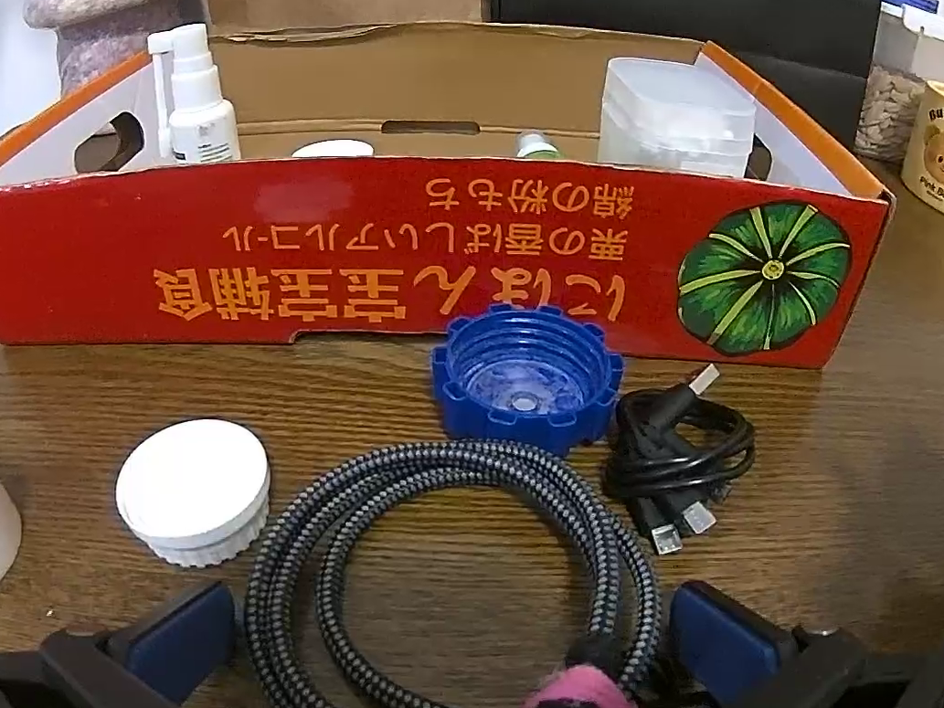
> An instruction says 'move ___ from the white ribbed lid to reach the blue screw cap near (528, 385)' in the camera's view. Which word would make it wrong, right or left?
left
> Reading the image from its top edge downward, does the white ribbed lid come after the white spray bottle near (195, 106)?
yes
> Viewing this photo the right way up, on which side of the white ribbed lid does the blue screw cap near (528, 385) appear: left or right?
right
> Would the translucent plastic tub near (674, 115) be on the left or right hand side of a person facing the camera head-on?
left
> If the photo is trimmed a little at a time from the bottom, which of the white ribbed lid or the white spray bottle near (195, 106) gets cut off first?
the white ribbed lid
